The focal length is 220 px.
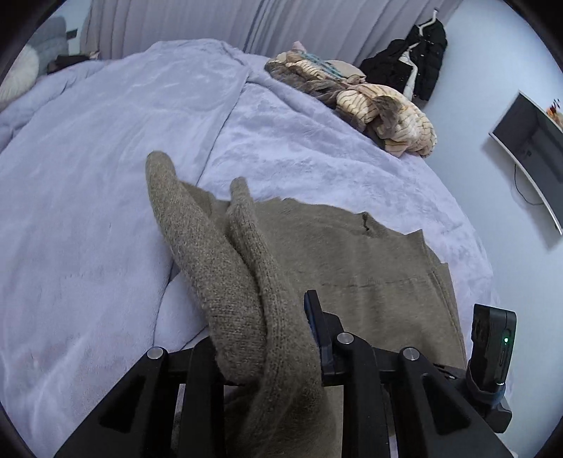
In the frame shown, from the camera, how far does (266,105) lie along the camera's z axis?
0.433 m

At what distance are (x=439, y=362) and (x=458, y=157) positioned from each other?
1.459 meters

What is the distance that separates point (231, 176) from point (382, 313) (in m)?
0.253

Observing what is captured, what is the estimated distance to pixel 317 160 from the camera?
0.334 metres

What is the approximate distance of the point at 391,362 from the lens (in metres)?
0.065

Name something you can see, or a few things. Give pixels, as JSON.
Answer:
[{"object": "monitor", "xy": [531, 148]}, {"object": "bed cover", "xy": [88, 211]}, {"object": "sweater", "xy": [225, 268]}, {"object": "black jacket", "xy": [411, 56]}]

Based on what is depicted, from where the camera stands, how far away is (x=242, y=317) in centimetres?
8.1

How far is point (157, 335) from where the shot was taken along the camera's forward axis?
14.7 centimetres

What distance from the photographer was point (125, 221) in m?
0.193

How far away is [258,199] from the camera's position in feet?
0.881

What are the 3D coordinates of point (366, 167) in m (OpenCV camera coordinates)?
(0.155, -0.135, 0.372)

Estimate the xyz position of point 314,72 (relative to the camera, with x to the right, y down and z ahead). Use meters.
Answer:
(0.119, -0.641, 0.646)

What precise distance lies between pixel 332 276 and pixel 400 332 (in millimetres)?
110

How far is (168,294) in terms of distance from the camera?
0.173 meters

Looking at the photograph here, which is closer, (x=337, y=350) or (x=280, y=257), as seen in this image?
(x=337, y=350)

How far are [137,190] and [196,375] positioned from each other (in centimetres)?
24.0

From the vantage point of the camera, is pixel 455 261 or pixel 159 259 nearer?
pixel 159 259

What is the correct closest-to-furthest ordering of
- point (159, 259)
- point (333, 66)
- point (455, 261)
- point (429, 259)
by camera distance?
1. point (159, 259)
2. point (429, 259)
3. point (455, 261)
4. point (333, 66)
